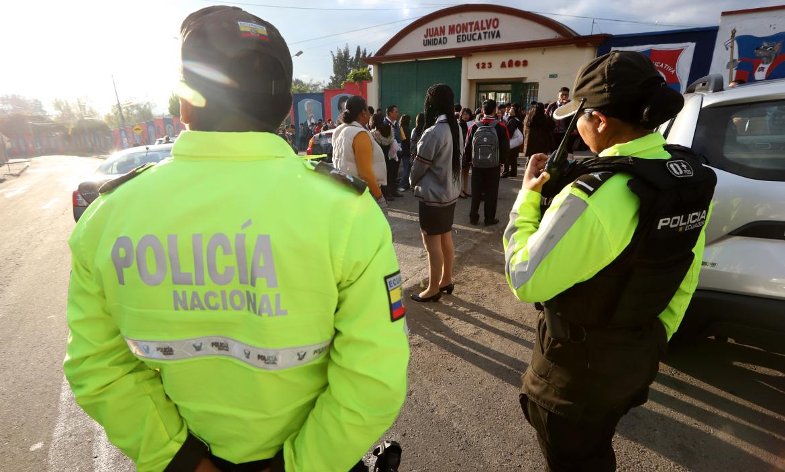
For my lab report, what is the width of the female police officer at [608, 261] in m? Return JSON.
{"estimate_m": 0.52}
To pick up the police officer in neon jacket at [237, 285], how wide is it across in m? Return JSON.
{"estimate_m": 0.63}
how long is the black baseball cap at [612, 82]
Report lengths in m. Return JSON.
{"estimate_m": 0.29}
